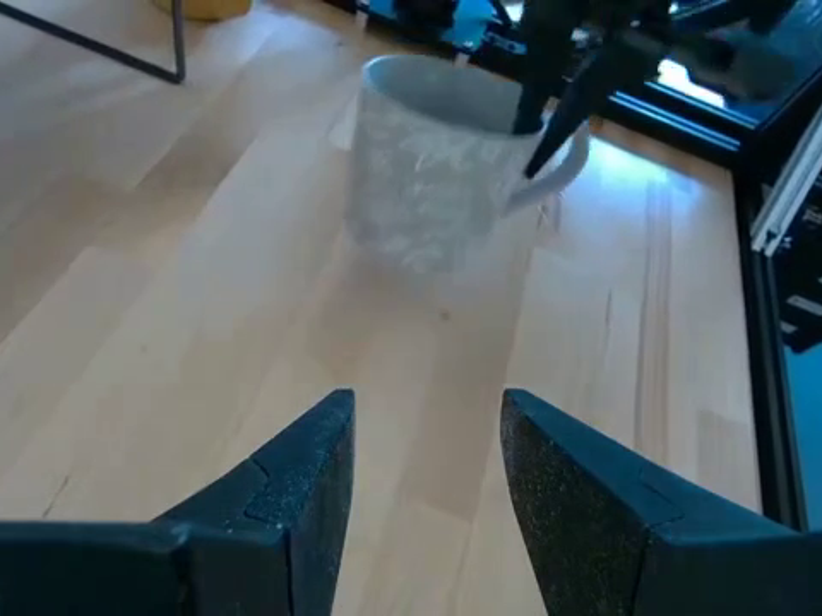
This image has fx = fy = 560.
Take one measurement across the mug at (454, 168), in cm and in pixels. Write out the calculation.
Actual size ≈ 12.9 cm
Endpoints: (353, 153), (563, 185)
Apparent size = √((563 - 353)² + (185 - 153)²) = 212 px
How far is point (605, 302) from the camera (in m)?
0.43
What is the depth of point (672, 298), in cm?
45.4
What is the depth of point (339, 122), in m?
0.47
